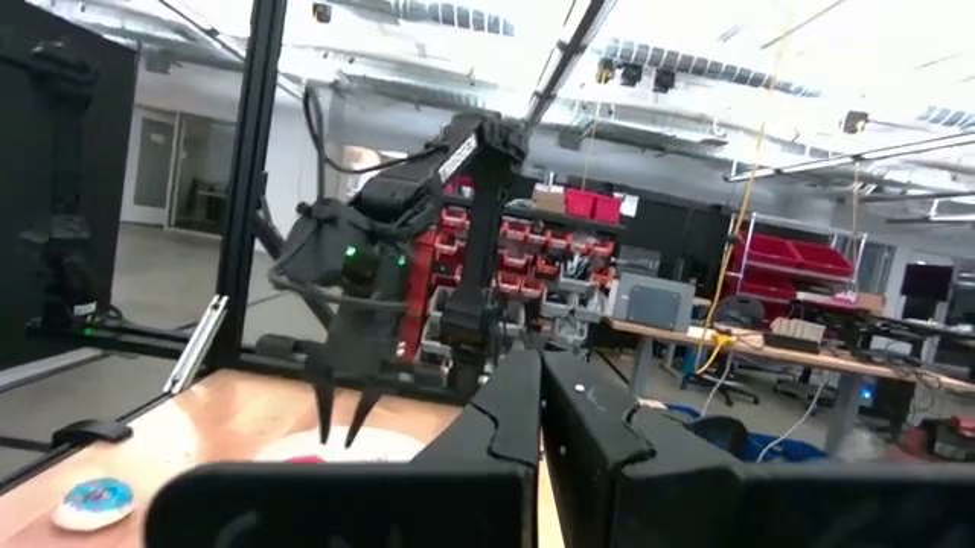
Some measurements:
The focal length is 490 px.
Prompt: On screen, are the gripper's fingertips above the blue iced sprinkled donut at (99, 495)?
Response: yes

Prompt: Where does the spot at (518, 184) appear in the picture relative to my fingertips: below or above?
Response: above

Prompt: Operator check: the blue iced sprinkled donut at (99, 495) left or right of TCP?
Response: left

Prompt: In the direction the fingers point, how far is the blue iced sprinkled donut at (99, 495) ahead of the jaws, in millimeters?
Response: 202

